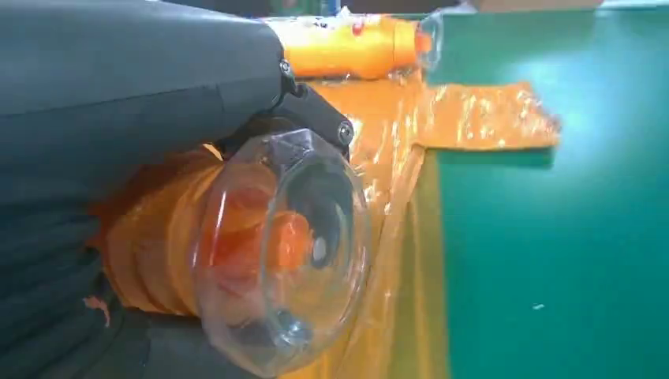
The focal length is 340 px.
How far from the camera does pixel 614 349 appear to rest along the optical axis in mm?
163

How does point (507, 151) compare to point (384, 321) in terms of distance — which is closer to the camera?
point (384, 321)

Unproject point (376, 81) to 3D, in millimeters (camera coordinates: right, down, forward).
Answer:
(40, -118, 363)

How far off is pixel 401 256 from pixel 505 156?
0.133 meters

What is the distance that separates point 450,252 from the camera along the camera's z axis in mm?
217

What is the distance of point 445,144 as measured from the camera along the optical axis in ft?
0.946

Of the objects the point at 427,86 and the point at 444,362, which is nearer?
the point at 444,362

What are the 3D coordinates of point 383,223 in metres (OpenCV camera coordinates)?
(0.031, 0.022, 0.237)

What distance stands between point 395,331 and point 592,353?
0.314 ft

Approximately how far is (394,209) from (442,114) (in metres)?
0.126

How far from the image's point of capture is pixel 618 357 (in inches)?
6.33

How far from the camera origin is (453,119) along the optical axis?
310mm

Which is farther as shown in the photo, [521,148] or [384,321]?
[521,148]

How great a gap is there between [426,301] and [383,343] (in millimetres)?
35

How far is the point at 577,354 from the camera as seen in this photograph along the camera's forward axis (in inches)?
6.45

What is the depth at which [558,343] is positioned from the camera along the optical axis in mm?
169

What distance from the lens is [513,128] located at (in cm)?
29.2

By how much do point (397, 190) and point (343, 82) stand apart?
0.550 ft

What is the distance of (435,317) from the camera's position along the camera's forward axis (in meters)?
0.188

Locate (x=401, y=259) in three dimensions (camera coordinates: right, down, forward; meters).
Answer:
(0.040, 0.044, 0.217)
